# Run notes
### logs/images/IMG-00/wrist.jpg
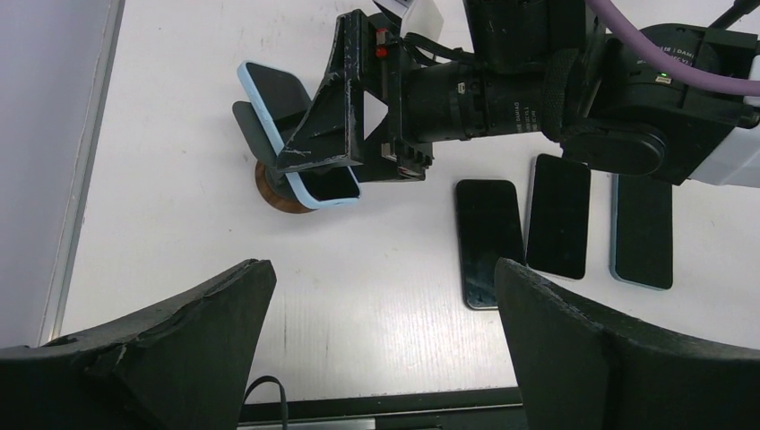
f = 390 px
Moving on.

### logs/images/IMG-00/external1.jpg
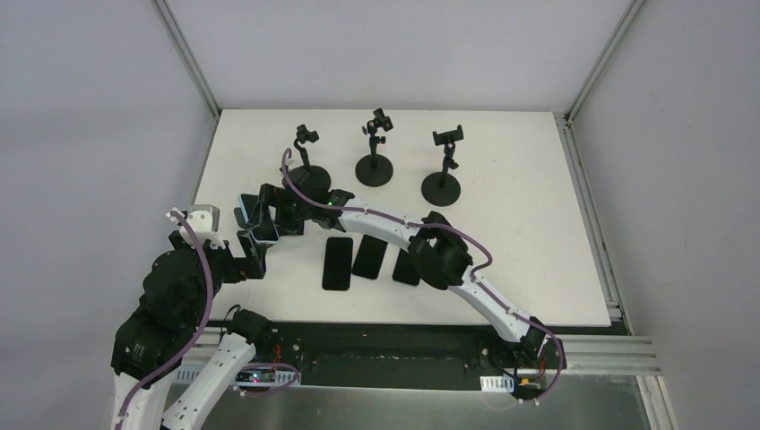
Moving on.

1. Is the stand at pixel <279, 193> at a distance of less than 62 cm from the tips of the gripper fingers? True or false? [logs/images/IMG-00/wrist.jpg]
True
